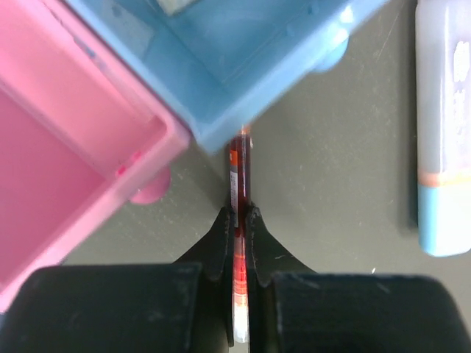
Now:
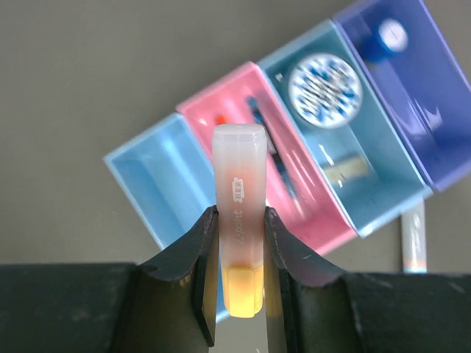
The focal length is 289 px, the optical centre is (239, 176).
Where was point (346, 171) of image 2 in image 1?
out of view
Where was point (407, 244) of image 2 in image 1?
[432, 132]
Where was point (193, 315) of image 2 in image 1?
on the gripper
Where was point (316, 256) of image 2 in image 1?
on the gripper
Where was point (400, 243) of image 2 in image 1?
[415, 129]
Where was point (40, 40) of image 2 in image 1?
out of view
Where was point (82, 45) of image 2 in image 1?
out of view
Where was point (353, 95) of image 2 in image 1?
out of view
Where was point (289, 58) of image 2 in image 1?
out of view
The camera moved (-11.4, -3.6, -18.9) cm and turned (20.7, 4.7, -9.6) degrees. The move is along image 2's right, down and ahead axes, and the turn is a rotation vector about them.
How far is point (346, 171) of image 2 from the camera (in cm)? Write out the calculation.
Match in image 1: out of view, so can't triangulate
Depth by eye ≈ 30.1 cm
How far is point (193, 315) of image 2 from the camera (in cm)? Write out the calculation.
Match in image 1: it moves with the camera, so can't triangulate
Depth by eye ≈ 7.0 cm
